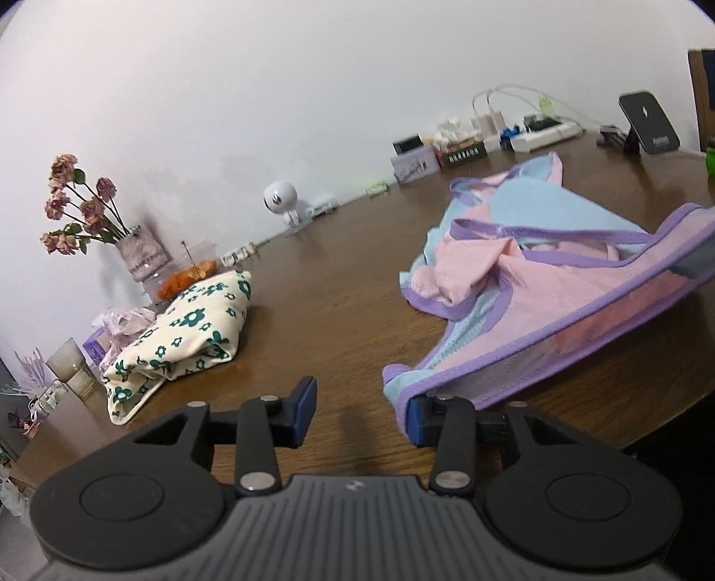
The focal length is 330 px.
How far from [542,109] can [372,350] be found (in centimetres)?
74.0

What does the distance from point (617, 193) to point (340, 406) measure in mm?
344

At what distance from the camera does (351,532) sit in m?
0.04

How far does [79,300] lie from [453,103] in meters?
1.57

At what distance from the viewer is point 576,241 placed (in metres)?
0.22

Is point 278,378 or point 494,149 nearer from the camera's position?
point 278,378

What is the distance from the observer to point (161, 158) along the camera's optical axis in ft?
2.61

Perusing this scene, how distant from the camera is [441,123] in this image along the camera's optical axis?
2.162 ft

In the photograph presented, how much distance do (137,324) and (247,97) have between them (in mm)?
644

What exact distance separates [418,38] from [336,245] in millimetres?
596

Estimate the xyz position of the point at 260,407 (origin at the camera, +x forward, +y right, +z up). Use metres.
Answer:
(0.094, -0.029, -0.032)

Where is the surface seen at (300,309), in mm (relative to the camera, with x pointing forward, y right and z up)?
(354, -61, -8)

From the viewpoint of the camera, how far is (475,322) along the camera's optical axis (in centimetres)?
20.0

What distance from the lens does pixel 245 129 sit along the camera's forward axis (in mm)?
760

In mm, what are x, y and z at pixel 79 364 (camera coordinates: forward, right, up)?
(465, -535, -119)

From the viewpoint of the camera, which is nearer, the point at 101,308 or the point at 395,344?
the point at 395,344

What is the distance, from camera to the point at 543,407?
134 millimetres

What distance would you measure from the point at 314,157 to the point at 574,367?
2.610ft

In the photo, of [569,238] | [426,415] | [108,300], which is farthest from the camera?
[108,300]

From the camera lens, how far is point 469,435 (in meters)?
0.08

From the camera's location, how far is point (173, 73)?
0.67 meters

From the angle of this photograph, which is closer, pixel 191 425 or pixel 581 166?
pixel 191 425

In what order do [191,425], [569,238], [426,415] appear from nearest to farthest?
[191,425]
[426,415]
[569,238]
